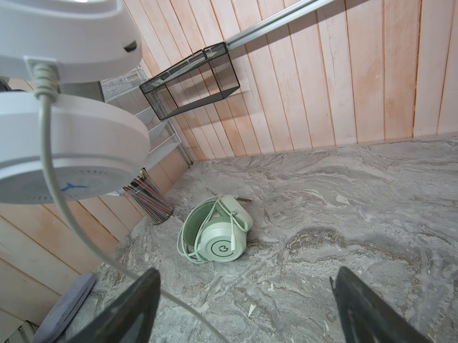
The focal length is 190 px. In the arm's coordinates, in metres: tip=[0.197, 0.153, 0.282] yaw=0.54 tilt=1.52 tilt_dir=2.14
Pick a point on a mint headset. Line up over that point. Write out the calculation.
Mint headset: at (220, 235)
Going straight down, the gripper lands: below the image
Error right in the image ≈ -0.128 m
Error up in the image ≈ 0.214 m
Image right, in the arm's axes = (cos(yaw), sin(yaw)) = (cos(0.54), sin(0.54)) = (0.858, 0.514)
Image up, in the arm's axes = (-sin(yaw), cos(yaw)) = (-0.514, 0.858)
Move = error right · image right + error up · image up = -0.128 · (0.858, 0.514) + 0.214 · (-0.514, 0.858) = (-0.220, 0.118) m
Goal = tip + move = (0.197, 0.153) + (-0.220, 0.118) = (-0.023, 0.271) m
Distance to move = √((-0.220)² + 0.118²) = 0.250 m
Lined up before the move (within 0.02 m)? 0.250 ≥ 0.02, so no
